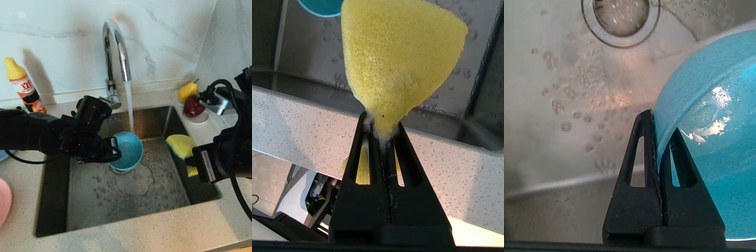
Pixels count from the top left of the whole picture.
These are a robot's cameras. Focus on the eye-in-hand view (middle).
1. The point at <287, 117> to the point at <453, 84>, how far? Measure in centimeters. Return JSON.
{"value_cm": 34.4}
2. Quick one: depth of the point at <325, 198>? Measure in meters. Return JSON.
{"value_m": 1.089}
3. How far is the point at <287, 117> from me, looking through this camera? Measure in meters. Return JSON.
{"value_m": 0.339}
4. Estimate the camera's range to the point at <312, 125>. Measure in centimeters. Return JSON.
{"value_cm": 33.3}
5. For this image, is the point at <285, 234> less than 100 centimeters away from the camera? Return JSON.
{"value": true}
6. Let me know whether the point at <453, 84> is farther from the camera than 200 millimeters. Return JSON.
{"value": true}
